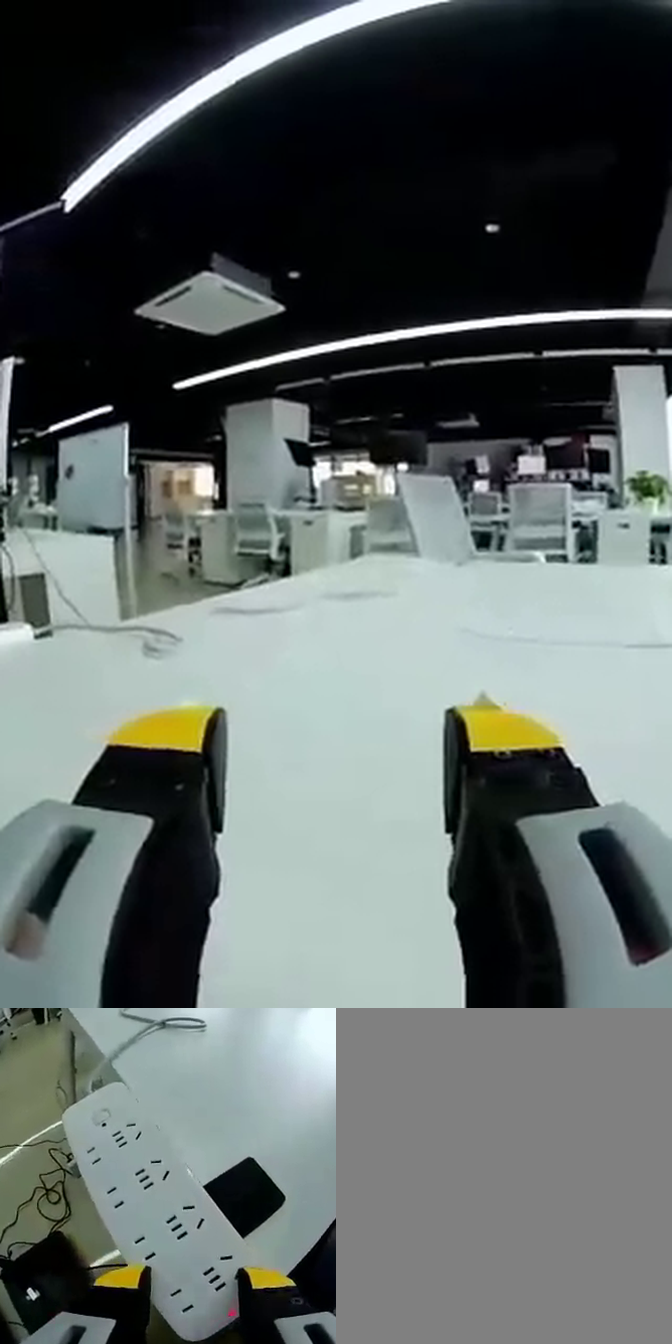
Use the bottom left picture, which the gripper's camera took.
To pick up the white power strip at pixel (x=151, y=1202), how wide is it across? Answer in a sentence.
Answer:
The width across the white power strip at pixel (x=151, y=1202) works out to 2.8 in.
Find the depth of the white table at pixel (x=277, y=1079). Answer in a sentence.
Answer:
Seen from the camera, the white table at pixel (x=277, y=1079) lies at a depth of 9.6 in.
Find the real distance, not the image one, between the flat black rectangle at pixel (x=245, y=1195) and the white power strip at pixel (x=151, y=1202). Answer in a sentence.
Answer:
Going straight from the flat black rectangle at pixel (x=245, y=1195) to the white power strip at pixel (x=151, y=1202) covers 2.9 in.
